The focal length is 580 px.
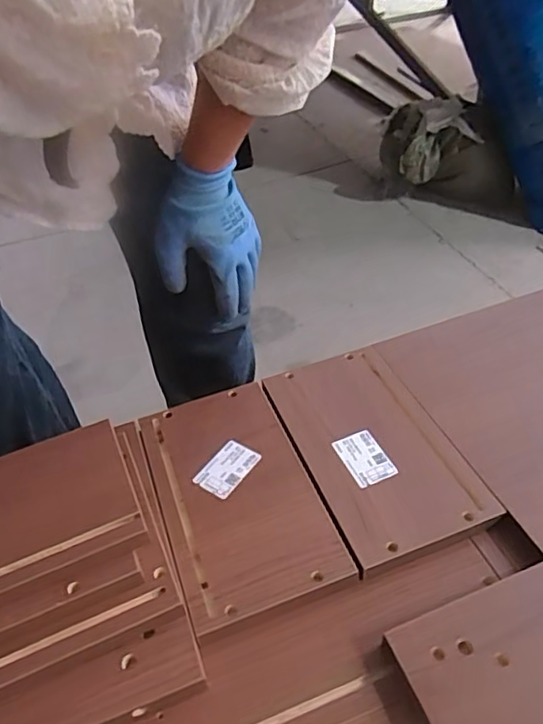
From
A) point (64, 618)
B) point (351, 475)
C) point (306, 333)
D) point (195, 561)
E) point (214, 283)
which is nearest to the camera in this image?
point (64, 618)

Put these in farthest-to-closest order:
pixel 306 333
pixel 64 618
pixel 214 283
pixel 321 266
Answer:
pixel 321 266 → pixel 306 333 → pixel 214 283 → pixel 64 618

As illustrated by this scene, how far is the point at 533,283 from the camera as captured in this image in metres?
1.398

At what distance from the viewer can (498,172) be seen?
1593 mm

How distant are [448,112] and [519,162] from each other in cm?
30.3

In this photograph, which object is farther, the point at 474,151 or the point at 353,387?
the point at 474,151

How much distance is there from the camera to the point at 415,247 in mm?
1593

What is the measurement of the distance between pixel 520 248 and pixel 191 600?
1356 mm

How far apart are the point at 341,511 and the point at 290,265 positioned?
1020mm

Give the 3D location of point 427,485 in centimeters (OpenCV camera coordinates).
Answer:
(14.3, 11.3, 53.0)

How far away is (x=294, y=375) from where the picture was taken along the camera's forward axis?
2.153ft

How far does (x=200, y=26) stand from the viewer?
0.980 ft

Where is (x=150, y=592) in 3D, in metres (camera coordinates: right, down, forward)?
(-0.095, 0.182, 0.457)

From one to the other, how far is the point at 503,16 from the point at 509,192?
0.424 metres

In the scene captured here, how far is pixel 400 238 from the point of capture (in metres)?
1.631

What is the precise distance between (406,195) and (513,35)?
46.5 cm

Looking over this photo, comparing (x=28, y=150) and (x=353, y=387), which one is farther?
(x=353, y=387)

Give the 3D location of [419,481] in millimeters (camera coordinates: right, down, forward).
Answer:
(137, 110, 534)

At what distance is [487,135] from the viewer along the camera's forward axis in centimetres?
159.7

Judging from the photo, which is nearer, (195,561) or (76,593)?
(76,593)

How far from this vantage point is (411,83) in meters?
2.192

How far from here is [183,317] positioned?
0.692 m

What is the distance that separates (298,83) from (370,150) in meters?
1.696
